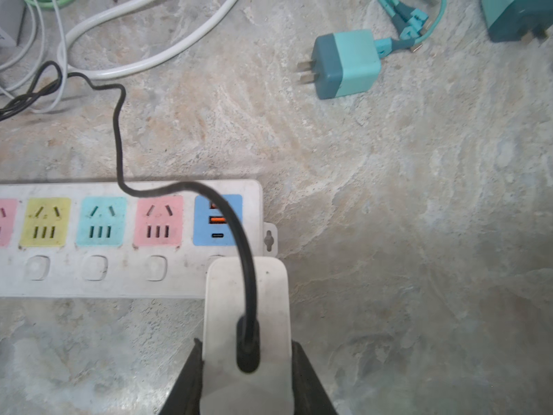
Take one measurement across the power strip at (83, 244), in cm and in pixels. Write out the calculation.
Actual span ≈ 7.7 cm
Edge pixels: (83, 183), (83, 297)
Span in pixels = 297 − 183 = 114 px
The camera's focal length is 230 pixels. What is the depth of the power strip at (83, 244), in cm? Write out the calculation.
Distance = focal length × actual span ÷ span in pixels = 230 × 7.7 ÷ 114 = 15.5 cm
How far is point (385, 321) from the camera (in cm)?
17.1
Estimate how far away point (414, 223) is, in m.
0.183
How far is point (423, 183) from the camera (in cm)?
18.9
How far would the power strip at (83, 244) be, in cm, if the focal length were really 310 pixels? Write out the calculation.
Distance = focal length × actual span ÷ span in pixels = 310 × 7.7 ÷ 114 = 20.9 cm
